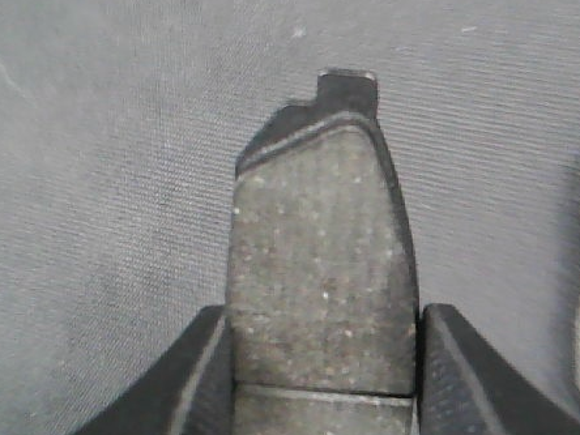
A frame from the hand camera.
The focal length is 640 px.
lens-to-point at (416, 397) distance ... 12 centimetres
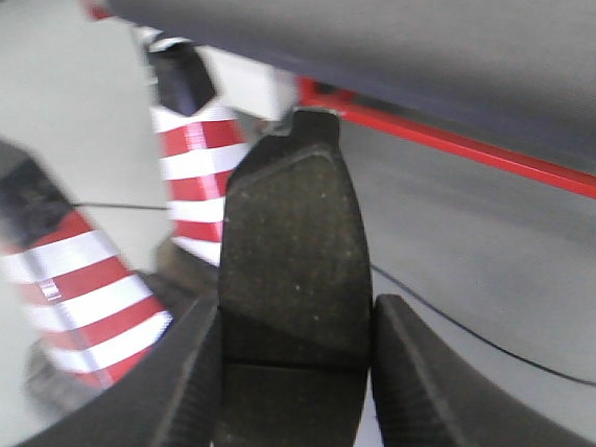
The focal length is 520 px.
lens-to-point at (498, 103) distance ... 61 centimetres
